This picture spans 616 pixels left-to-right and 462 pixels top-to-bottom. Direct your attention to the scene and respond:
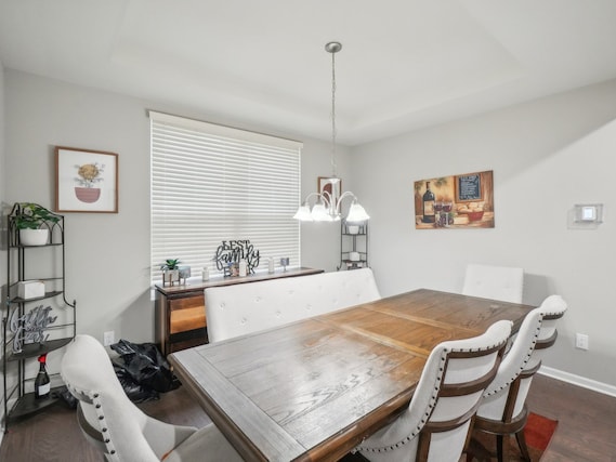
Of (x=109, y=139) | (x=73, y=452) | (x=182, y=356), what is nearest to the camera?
(x=182, y=356)

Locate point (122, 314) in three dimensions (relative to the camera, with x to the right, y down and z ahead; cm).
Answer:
(-166, 75, 284)

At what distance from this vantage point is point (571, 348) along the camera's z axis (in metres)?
2.74

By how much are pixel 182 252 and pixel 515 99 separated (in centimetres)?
357

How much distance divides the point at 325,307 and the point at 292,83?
2.09 m

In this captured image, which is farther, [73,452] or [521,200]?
[521,200]

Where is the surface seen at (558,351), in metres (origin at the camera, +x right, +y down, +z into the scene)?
(2.26, 1.09, 2.82)

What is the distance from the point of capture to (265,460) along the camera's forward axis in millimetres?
809

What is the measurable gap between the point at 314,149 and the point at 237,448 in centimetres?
379

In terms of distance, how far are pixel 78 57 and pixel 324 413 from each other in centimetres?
279

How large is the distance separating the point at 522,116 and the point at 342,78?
5.85 feet

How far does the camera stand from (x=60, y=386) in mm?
2560

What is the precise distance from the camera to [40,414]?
89.4 inches

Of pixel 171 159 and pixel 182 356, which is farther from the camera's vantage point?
pixel 171 159

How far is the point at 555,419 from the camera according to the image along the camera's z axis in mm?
2222

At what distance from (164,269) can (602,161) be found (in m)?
3.93

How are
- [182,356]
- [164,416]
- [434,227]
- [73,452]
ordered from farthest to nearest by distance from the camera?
[434,227], [164,416], [73,452], [182,356]

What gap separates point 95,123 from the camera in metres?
2.75

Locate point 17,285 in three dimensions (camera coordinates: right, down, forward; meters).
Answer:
(-2.13, 0.40, 2.34)

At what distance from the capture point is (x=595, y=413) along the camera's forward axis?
7.50 feet

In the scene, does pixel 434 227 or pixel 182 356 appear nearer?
pixel 182 356

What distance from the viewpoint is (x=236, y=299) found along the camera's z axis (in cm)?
210

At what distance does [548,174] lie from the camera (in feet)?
9.36
